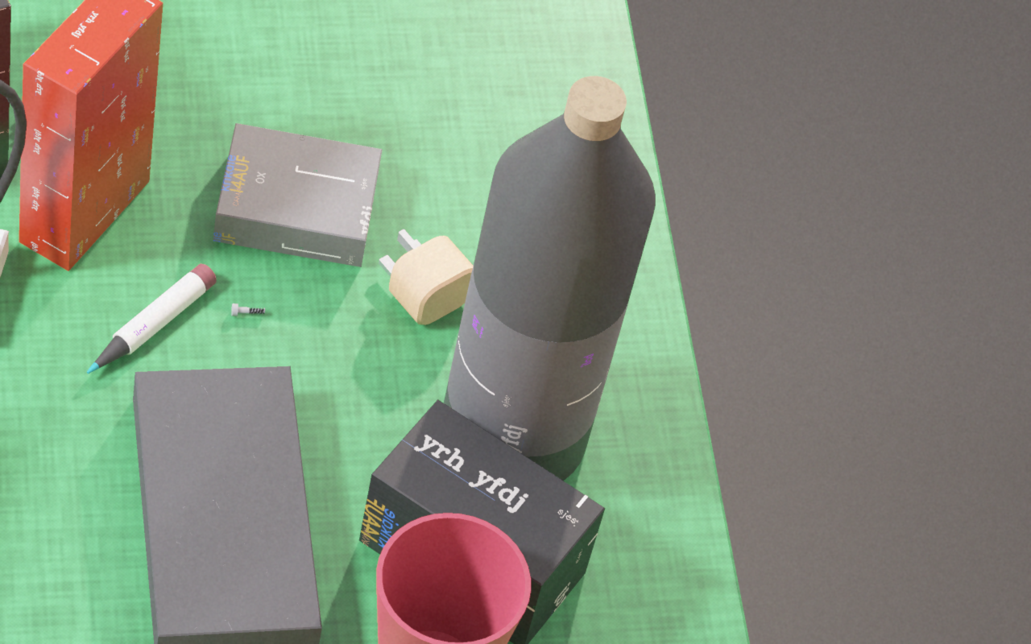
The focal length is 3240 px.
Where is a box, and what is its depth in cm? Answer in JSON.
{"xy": [88, 125], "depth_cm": 183.3}
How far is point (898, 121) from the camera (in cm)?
329.6
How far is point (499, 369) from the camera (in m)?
1.79
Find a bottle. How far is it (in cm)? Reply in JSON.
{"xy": [553, 279], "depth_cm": 171.2}
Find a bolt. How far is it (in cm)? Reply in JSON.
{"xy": [245, 310], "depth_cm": 192.4}
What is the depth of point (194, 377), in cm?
186.1
